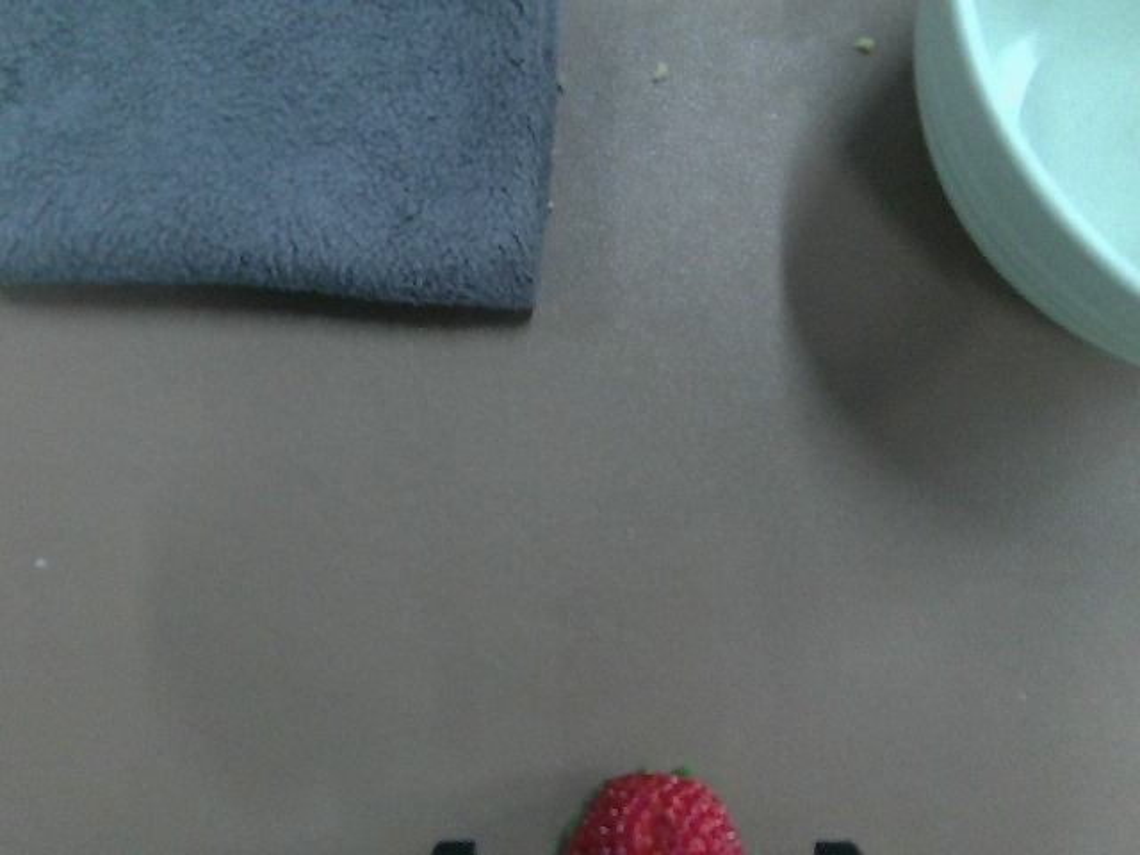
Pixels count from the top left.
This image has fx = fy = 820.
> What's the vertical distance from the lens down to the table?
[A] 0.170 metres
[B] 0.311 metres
A
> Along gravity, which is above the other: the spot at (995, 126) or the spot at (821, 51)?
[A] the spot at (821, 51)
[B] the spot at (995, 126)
B
